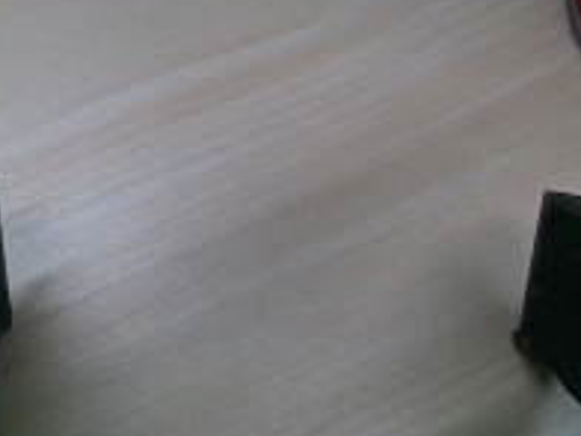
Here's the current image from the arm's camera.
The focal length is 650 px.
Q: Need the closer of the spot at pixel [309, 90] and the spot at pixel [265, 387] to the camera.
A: The spot at pixel [265, 387]
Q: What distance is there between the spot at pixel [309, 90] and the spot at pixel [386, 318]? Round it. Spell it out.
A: Two inches
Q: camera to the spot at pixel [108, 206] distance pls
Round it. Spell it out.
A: Four inches
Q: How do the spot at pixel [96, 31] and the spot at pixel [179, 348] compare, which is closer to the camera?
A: The spot at pixel [179, 348]
